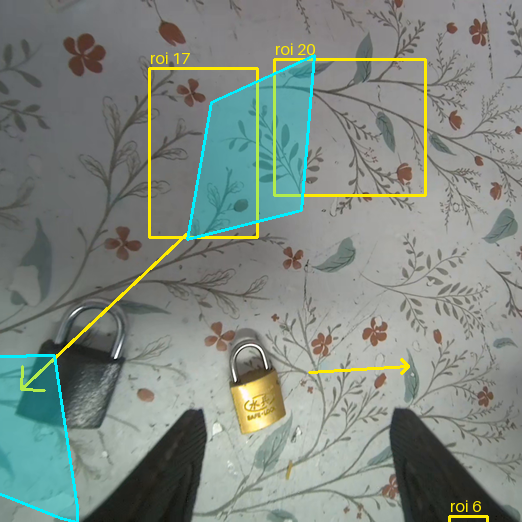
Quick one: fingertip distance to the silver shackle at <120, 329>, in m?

0.090

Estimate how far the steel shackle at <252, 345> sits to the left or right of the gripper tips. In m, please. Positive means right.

-0.023

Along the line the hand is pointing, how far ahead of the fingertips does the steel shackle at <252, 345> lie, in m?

0.060

